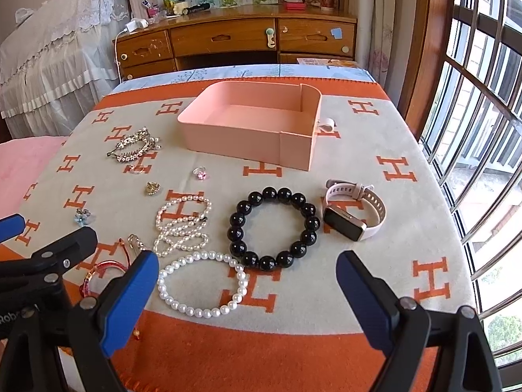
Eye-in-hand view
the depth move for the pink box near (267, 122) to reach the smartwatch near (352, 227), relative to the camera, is closer
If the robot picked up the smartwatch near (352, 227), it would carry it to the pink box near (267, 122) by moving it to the left in the frame.
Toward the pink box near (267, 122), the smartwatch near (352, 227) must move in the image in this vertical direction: up.
